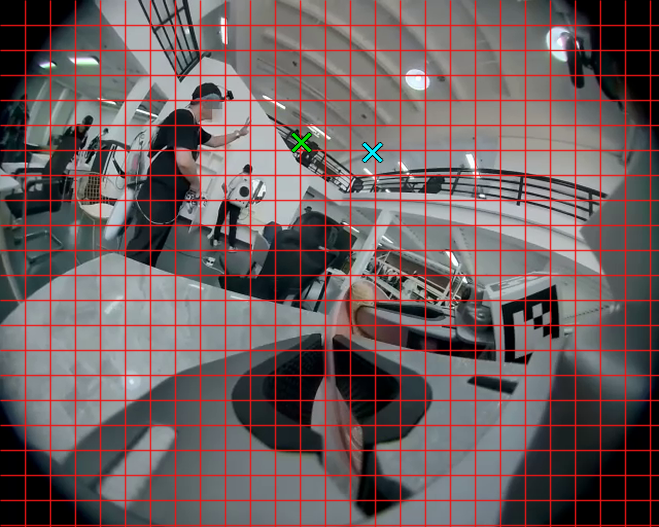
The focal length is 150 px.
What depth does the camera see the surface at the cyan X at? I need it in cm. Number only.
448

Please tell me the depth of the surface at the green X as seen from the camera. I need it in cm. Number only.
410

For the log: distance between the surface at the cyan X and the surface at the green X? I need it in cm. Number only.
233

